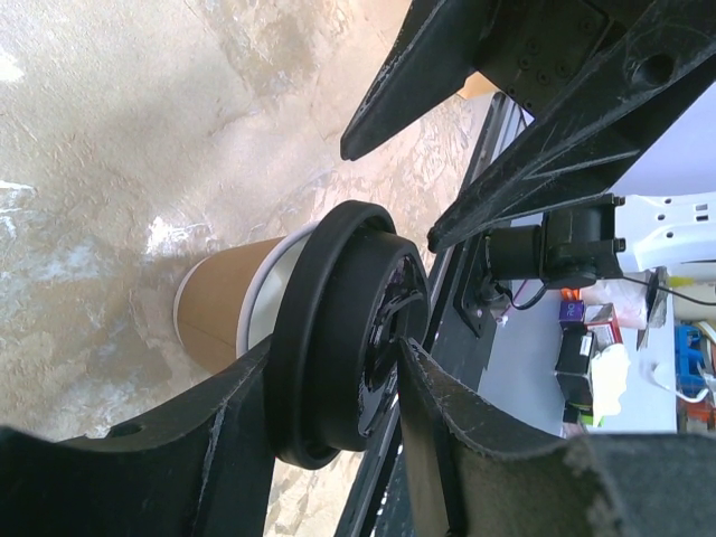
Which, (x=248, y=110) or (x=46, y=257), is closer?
(x=46, y=257)

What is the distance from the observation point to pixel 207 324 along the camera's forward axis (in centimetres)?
17.9

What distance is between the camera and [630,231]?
1.329 ft

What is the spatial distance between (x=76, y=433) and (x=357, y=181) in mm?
240

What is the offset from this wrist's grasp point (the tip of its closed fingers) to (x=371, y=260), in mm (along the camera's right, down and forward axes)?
(10, -28, -21)

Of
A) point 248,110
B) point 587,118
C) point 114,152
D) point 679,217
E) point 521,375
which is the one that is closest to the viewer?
point 587,118

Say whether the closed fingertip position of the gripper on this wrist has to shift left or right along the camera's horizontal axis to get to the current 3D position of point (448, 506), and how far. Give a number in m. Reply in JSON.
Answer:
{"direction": "right", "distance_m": 0.020}

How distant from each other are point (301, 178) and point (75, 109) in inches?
5.27

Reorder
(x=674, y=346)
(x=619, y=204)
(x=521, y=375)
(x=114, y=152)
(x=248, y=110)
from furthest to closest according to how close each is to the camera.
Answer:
(x=674, y=346) > (x=521, y=375) > (x=619, y=204) > (x=248, y=110) > (x=114, y=152)

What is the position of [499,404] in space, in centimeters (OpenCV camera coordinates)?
(17.1, 16.8, 55.2)

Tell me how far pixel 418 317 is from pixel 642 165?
684mm

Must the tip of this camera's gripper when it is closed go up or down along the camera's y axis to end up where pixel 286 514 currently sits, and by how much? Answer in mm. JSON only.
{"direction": "down", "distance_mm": 124}

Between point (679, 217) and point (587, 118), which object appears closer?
point (587, 118)

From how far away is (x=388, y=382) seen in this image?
0.470 feet

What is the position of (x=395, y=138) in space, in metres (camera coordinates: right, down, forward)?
(0.027, -0.119, 0.386)

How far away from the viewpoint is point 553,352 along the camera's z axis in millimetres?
778

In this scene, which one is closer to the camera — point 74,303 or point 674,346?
point 74,303

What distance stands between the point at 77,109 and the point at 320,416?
16.5cm

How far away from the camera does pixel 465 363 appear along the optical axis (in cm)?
47.3

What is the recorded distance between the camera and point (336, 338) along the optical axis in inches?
4.55

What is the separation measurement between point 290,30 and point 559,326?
0.729 m

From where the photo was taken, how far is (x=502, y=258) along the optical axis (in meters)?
0.491

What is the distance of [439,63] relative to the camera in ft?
0.533

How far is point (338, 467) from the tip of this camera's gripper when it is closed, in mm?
195

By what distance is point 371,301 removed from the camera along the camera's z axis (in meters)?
0.119

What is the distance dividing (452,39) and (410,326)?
105 mm

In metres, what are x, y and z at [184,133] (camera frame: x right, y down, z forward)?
(-0.092, -0.070, 0.220)
